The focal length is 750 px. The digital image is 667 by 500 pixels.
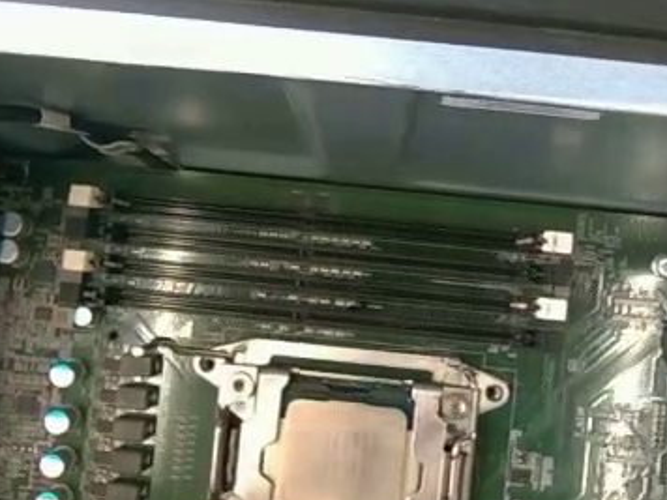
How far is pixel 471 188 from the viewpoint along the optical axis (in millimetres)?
225

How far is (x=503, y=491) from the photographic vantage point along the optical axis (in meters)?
0.24

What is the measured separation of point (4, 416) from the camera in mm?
246

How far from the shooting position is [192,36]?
0.10m

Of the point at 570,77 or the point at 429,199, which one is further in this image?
the point at 429,199

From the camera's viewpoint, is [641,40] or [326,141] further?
[326,141]

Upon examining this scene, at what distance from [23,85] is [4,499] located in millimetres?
143

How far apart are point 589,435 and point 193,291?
0.451 feet

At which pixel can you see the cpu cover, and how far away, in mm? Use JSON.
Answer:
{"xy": [345, 364], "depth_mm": 240}

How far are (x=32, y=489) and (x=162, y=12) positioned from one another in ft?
0.65

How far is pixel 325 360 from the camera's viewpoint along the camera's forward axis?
0.24m

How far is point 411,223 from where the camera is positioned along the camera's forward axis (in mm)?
243

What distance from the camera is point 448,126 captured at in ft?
0.54

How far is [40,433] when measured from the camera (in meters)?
0.24

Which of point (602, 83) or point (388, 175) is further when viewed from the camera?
point (388, 175)

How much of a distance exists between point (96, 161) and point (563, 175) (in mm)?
146

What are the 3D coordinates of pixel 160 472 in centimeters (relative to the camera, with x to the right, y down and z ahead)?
(-5.6, 7.3, 24.3)

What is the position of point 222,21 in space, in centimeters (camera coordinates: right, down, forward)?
(-1.5, -3.0, 9.8)
